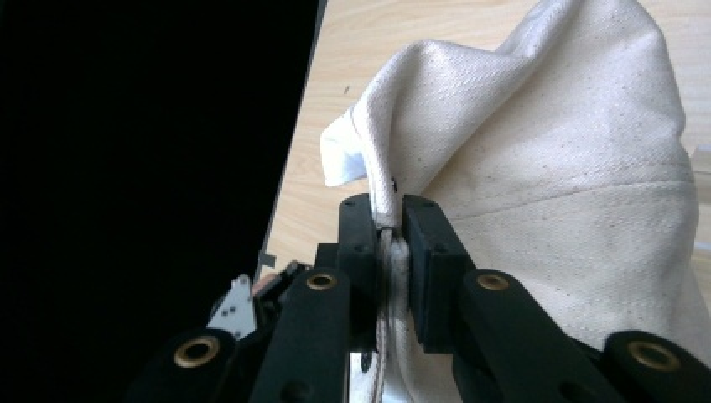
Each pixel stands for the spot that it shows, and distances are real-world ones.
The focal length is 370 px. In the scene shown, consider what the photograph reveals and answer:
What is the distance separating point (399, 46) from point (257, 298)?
0.392m

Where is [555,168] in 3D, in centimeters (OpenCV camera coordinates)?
(8.7, -1.4, 15.7)

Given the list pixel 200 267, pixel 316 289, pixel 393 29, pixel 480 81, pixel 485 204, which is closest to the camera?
pixel 316 289

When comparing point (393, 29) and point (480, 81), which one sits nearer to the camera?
point (480, 81)

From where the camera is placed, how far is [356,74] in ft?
1.871

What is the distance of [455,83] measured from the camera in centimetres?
12.7

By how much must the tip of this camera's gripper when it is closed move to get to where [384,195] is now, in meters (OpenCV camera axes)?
(-0.001, -0.008, -0.014)

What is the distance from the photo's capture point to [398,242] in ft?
0.309

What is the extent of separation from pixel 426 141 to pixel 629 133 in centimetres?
8.3

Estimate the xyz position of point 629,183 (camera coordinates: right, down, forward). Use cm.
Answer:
(10.6, -0.7, 13.9)

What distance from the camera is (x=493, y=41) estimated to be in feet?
1.394

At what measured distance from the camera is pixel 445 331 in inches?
3.11

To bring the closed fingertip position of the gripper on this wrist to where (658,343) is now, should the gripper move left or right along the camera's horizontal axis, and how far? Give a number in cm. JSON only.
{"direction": "right", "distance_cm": 3.9}

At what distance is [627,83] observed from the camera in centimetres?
14.8

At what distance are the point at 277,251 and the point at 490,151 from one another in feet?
1.736

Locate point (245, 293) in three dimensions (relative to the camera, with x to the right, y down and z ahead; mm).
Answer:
(-100, 84, 333)

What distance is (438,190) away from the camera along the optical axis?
16.9 centimetres

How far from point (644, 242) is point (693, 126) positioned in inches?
9.62

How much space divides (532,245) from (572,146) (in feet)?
0.150

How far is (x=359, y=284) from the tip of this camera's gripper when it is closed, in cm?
3.5

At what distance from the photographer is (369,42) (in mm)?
561

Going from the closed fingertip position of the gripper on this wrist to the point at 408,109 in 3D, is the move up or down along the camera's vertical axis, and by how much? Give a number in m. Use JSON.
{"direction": "up", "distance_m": 0.039}

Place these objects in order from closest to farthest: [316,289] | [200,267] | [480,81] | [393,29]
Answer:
[316,289]
[480,81]
[393,29]
[200,267]

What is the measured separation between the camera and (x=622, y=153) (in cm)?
14.2

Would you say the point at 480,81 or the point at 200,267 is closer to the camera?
the point at 480,81

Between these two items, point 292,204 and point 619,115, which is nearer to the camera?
point 619,115

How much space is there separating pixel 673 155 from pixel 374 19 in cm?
50.8
